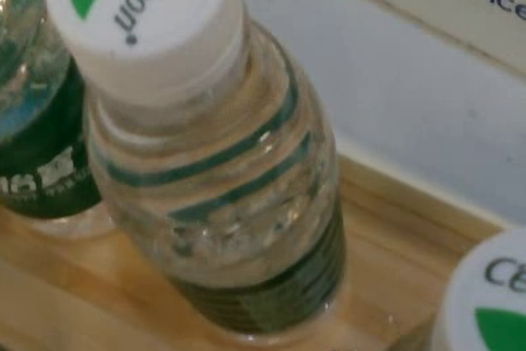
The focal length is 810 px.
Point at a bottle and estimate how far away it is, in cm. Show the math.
Location: (212, 145)
Opposite edges: (94, 171), (305, 79)
Size in the image = √((305 − 94)² + (171 − 79)²) = 230 px
Real size ≈ 5.2 cm
Depth = focal length × real size / size in the image = 810 × 5.2 / 230 = 18.3 cm
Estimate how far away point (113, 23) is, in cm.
13.6
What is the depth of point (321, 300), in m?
0.281
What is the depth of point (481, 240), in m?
0.310
